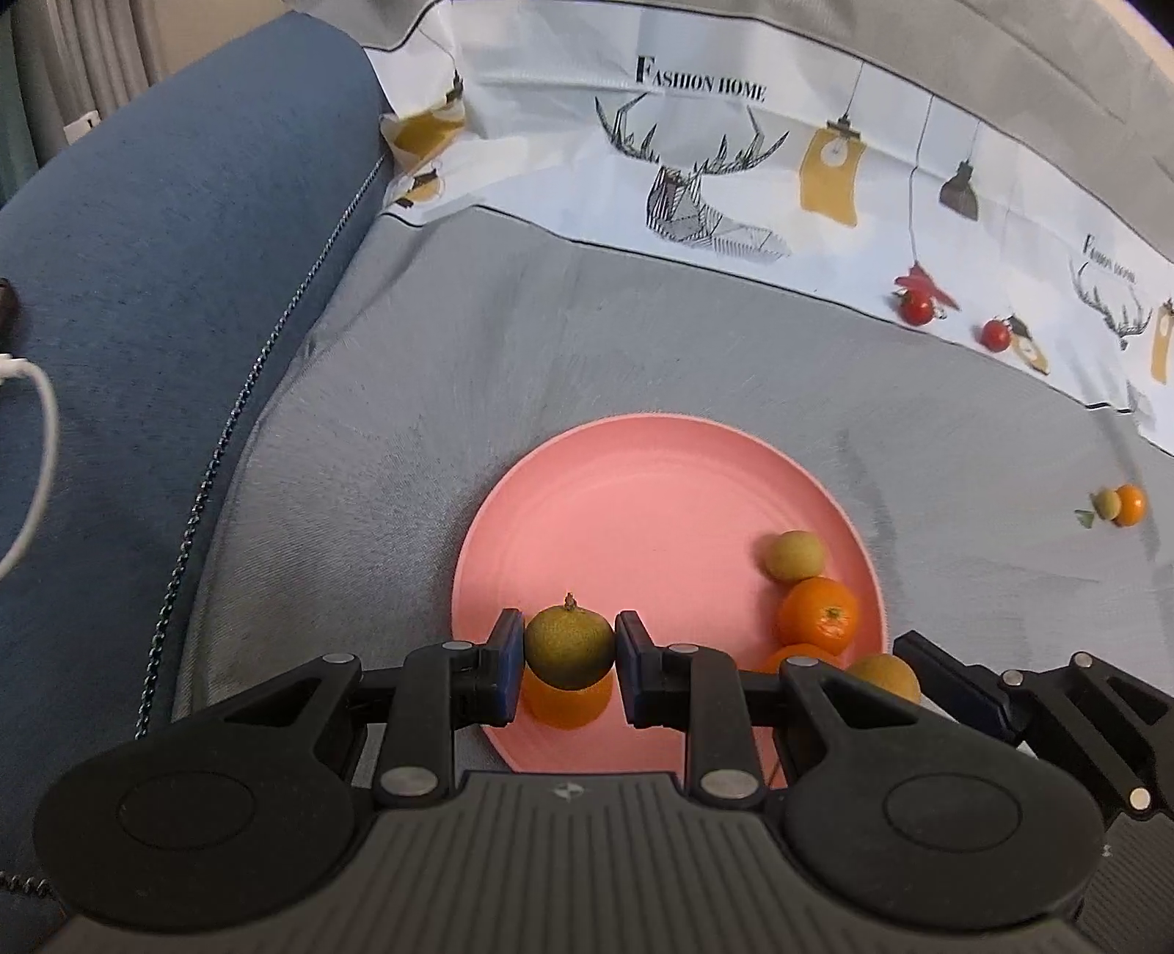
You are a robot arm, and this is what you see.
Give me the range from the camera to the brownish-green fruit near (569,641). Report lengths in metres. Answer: 0.135m.
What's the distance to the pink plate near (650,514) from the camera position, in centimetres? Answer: 26.2cm.
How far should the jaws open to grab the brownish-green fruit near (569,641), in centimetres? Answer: 2.4cm.
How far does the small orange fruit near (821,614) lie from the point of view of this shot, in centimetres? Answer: 22.0cm.
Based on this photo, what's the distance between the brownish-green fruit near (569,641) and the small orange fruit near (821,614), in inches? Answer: 5.5in.
